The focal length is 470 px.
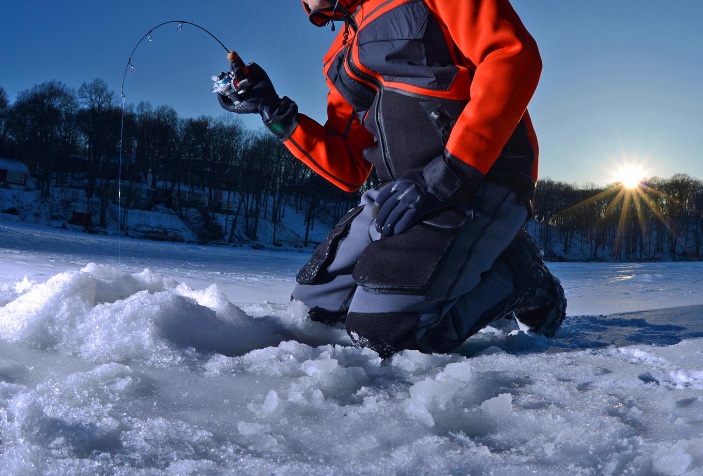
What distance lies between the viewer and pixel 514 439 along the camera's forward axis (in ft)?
2.39

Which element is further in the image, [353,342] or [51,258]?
[51,258]

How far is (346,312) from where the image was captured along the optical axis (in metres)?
1.66

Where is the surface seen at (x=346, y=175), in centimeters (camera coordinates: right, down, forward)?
(-2, -27, 209)

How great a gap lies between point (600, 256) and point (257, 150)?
35.1 m

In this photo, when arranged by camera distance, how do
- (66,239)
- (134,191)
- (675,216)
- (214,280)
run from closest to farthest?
(214,280) < (66,239) < (134,191) < (675,216)

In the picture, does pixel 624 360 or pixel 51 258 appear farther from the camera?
pixel 51 258

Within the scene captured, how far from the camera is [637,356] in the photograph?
136 cm

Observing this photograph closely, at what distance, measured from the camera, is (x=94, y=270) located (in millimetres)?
1648

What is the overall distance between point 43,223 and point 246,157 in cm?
1378

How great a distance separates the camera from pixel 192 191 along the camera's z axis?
3478 cm

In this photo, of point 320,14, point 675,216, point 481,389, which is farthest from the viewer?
point 675,216

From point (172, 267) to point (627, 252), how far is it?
50.6m

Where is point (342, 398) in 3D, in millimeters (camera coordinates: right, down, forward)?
(-16, 303, 895)

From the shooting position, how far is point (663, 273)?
662 centimetres

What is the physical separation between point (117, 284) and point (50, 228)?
2232 centimetres

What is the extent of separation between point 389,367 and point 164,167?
36891 millimetres

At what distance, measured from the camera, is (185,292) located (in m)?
1.77

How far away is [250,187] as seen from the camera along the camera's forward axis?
35.2m

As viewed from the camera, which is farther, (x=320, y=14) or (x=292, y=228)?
(x=292, y=228)

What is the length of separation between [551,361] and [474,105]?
2.43 feet

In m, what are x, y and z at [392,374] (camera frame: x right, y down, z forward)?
(0.09, 0.31, 1.08)

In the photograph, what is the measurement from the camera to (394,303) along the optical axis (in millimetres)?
1352
